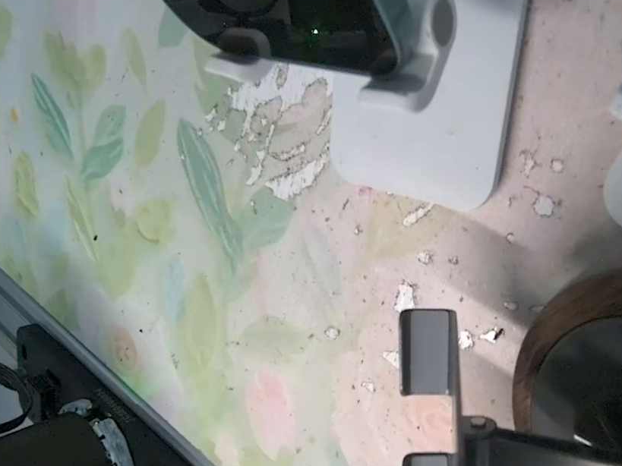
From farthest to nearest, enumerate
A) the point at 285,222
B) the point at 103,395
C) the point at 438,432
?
the point at 103,395, the point at 285,222, the point at 438,432

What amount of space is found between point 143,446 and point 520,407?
244 millimetres

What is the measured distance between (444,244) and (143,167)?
6.84 inches

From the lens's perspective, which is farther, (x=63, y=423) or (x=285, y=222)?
(x=63, y=423)

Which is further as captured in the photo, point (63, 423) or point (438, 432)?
point (63, 423)

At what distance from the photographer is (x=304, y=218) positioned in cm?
22.3

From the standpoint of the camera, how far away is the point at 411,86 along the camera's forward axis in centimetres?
11.6

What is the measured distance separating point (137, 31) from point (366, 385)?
0.611 ft

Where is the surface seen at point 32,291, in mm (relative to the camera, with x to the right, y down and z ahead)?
(-177, 41, 403)

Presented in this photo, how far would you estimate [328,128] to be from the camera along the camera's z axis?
0.208m

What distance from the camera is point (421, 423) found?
0.638ft

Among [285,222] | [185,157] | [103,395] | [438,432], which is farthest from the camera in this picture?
[103,395]

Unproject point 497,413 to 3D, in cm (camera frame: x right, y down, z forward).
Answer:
(6.7, 6.1, 17.0)

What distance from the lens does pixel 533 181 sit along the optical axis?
15.2 centimetres

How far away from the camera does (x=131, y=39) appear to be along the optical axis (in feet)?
0.932

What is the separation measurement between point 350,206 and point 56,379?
26.6cm

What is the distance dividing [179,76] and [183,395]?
155 mm

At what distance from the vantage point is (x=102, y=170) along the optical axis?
1.050 ft

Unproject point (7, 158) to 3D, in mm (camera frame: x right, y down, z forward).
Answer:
(-177, -38, 390)

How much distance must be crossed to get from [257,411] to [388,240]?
11.9 centimetres

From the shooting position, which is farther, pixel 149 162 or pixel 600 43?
pixel 149 162

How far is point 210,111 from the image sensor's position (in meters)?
0.253

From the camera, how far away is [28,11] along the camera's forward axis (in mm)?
342
